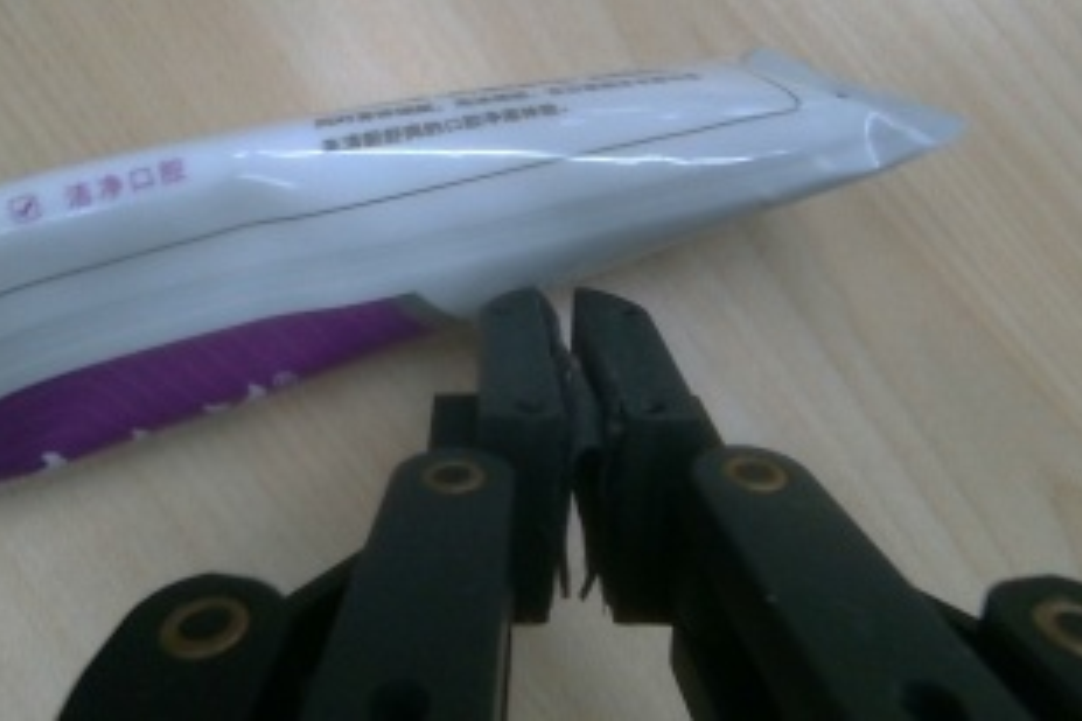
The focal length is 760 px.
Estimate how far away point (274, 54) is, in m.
0.125
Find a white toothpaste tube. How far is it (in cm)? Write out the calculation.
Location: (96, 299)
Opposite edges: (296, 124), (357, 350)
Span in the image = √((357 - 296)² + (350 - 124)²) = 234 px
Physical span ≈ 3.3 cm
Distance from the camera = focal length × physical span / span in the image = 760 × 3.3 / 234 = 10.7 cm
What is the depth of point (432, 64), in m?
0.128
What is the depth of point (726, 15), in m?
0.139
